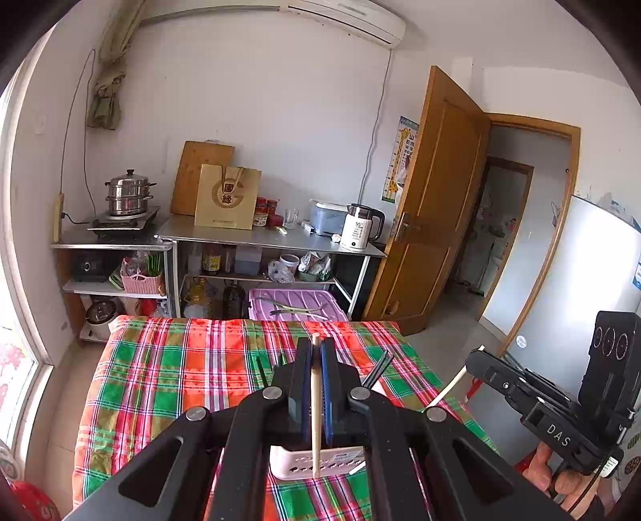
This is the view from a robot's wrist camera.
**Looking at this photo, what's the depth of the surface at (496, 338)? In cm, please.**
225.6 cm

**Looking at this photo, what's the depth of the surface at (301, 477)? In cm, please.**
27.9 cm

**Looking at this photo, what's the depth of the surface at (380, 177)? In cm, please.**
162.8 cm

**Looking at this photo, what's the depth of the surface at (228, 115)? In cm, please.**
112.6 cm

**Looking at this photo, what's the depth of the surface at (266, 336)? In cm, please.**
56.2 cm

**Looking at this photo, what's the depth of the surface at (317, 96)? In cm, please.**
122.4 cm

